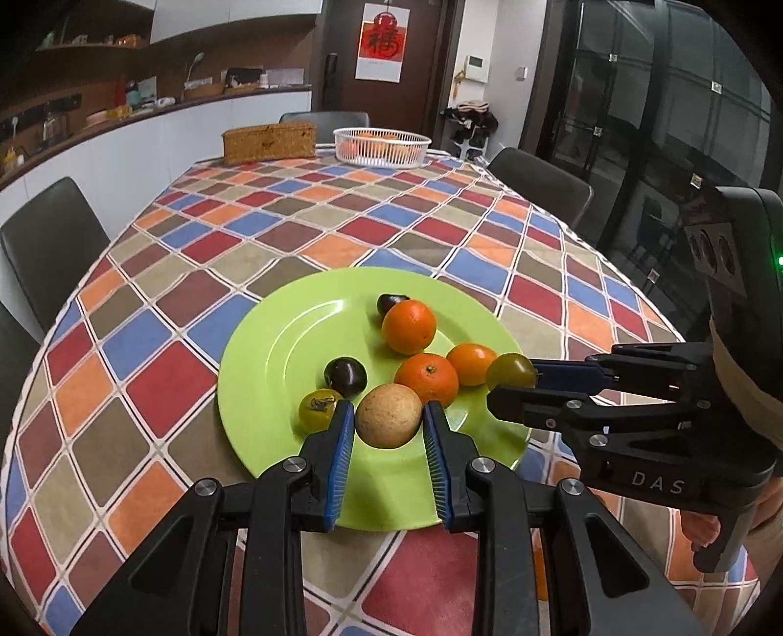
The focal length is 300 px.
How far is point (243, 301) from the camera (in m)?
0.257
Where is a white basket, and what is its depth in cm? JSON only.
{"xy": [403, 151], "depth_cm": 66.0}
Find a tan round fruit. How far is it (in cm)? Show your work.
Position in the image: (390, 411)
Edges: (383, 448), (393, 383)
Apparent size = sqrt((393 - 383)**2 + (448 - 383)**2) = 66 px
Real size ~ 2.8 cm
Distance = focal length * real size / apparent size = 300 * 2.8 / 66 = 12.7 cm
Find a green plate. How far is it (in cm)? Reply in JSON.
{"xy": [324, 316], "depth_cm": 24.1}
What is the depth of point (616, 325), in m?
0.308
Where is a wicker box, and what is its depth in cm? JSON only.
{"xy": [292, 140], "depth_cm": 64.3}
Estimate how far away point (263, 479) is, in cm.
7.0
